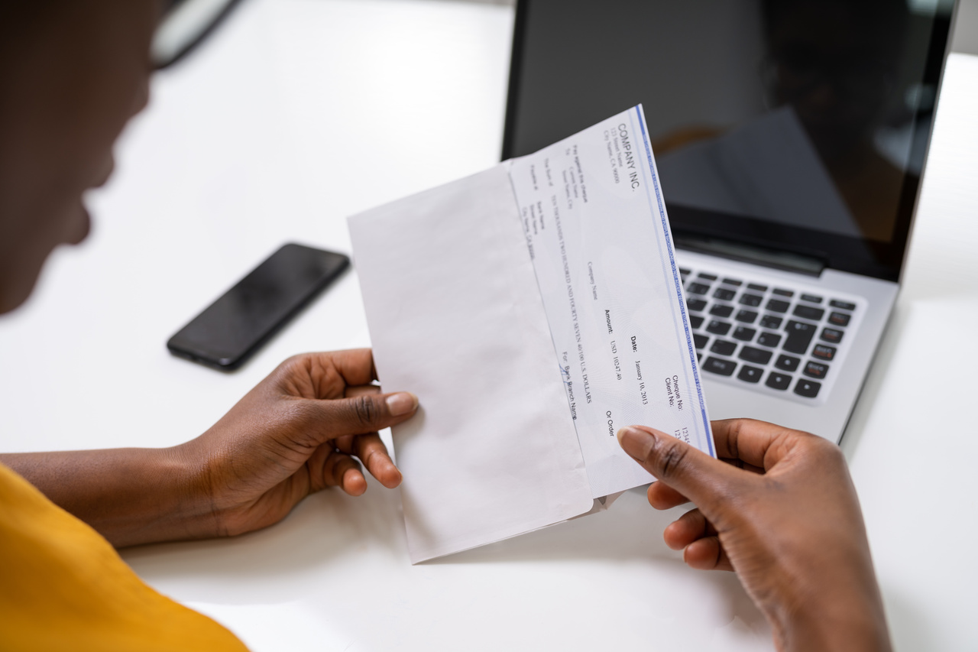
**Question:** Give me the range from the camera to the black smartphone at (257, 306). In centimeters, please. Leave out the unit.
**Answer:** 80.5

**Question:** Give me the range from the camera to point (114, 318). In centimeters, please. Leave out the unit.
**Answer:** 81.5

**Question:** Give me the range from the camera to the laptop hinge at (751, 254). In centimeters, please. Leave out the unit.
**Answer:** 76.1

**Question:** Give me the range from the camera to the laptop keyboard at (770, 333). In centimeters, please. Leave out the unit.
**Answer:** 69.8

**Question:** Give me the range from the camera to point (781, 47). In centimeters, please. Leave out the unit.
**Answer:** 70.9

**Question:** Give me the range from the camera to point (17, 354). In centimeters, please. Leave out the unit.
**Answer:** 78.3

